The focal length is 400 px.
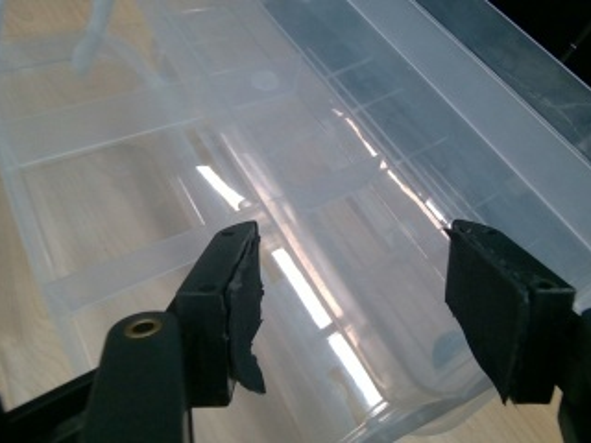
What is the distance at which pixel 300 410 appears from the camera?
0.27m

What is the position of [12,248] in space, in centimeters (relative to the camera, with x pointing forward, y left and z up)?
(30.2, 20.5, -2.0)

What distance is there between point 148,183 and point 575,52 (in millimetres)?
1907

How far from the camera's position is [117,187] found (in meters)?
0.35

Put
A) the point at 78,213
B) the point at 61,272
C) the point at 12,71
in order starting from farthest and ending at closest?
the point at 12,71
the point at 78,213
the point at 61,272

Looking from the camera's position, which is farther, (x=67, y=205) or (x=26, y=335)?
(x=67, y=205)

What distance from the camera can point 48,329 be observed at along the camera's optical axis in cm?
27.6

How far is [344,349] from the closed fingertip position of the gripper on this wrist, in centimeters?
20.5

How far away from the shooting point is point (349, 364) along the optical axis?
0.29 meters

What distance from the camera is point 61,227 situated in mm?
316

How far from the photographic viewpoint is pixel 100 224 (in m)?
0.33

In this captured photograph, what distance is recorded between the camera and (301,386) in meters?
0.28

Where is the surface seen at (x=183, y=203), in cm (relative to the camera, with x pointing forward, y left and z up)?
(34.9, 9.5, 1.5)

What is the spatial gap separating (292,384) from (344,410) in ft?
0.13

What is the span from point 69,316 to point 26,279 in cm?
4.4

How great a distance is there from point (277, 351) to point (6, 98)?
332 millimetres

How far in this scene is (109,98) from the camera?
15.55 inches

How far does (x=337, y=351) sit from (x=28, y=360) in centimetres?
20.3

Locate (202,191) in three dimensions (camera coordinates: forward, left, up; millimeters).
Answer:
(357, 81, 27)

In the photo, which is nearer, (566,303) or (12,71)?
(566,303)

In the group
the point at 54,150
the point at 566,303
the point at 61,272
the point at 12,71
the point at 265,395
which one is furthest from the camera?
the point at 12,71

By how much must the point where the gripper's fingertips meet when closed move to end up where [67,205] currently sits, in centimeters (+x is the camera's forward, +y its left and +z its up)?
(21.6, 19.6, 2.1)

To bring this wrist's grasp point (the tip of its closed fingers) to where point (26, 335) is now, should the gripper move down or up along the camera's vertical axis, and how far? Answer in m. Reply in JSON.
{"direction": "down", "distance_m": 0.066}

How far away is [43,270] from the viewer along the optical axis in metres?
0.30

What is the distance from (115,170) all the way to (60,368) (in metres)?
0.17

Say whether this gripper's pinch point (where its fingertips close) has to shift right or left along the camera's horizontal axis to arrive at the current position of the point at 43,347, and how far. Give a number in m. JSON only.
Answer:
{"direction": "left", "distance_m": 0.180}

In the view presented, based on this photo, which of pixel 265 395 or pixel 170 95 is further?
pixel 170 95
